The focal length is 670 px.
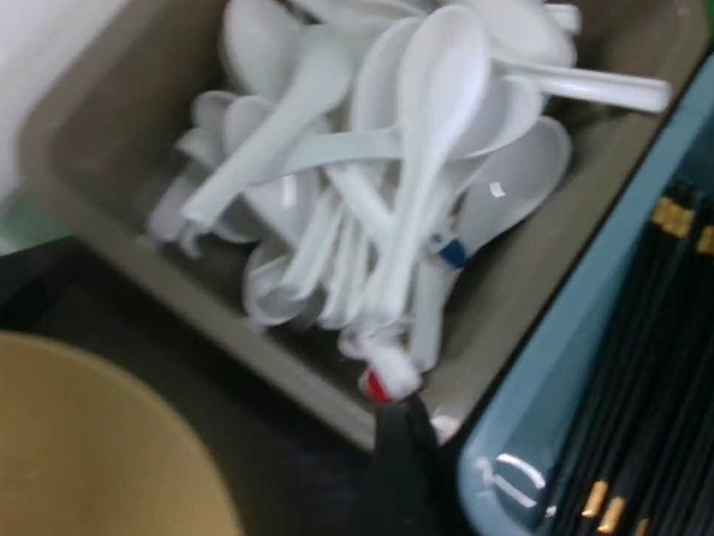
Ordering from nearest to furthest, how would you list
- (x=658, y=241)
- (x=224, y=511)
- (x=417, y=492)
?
1. (x=417, y=492)
2. (x=224, y=511)
3. (x=658, y=241)

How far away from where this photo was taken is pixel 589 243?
32.5 centimetres

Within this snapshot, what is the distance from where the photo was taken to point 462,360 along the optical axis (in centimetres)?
30.4

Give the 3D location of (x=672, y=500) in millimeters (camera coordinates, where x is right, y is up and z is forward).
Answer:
(171, -126, 374)

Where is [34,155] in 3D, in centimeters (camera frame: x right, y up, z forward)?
(-13.8, 4.8, 28.5)

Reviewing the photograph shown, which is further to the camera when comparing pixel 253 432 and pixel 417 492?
pixel 253 432

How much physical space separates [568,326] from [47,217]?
0.283 metres

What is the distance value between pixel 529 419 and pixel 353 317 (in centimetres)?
14.2

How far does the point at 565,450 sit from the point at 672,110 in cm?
18.8

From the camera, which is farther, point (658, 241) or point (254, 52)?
point (658, 241)

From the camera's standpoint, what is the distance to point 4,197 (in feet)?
1.123

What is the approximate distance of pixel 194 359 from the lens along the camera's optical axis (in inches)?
14.56

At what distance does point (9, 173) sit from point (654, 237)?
0.362 meters

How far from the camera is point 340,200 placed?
0.321 meters

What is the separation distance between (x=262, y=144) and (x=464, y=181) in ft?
0.322

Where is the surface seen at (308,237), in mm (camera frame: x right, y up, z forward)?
(-23, 15, 317)

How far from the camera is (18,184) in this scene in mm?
348

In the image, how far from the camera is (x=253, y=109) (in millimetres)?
321

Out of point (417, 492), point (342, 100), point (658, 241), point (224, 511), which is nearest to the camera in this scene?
point (417, 492)

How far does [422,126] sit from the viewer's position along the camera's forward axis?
327 mm

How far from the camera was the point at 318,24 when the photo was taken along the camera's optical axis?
0.345 meters

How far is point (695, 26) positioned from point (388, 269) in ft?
0.660

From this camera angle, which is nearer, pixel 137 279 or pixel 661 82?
pixel 137 279
